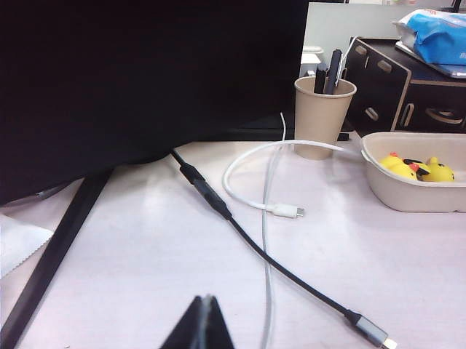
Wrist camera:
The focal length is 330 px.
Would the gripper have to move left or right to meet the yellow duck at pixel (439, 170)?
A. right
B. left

A. right

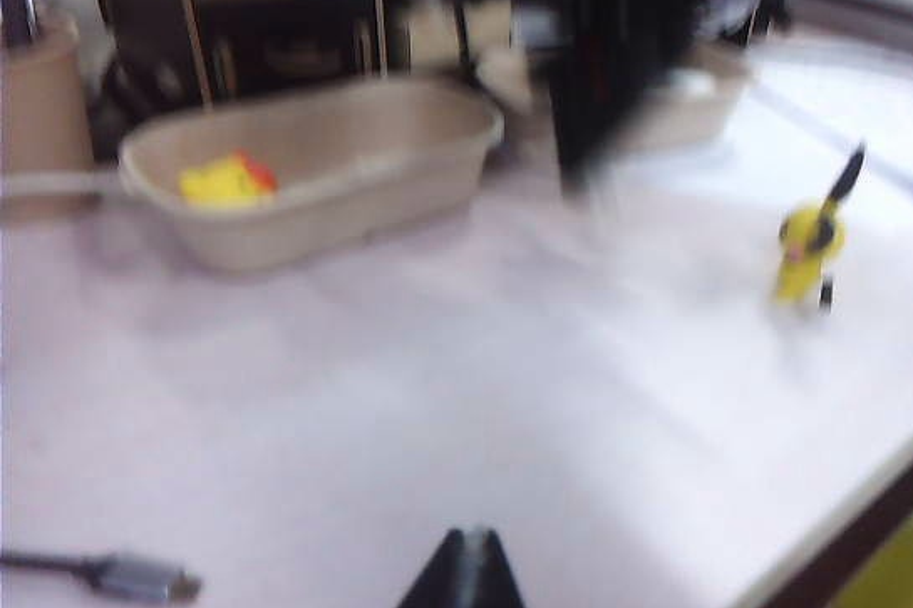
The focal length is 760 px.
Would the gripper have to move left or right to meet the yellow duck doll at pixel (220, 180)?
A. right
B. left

B. left

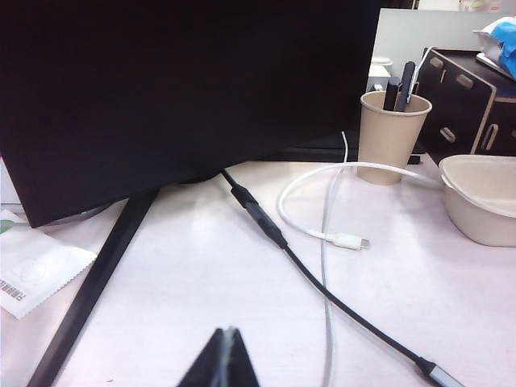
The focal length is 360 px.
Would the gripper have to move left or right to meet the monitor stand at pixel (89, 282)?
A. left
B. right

A. left

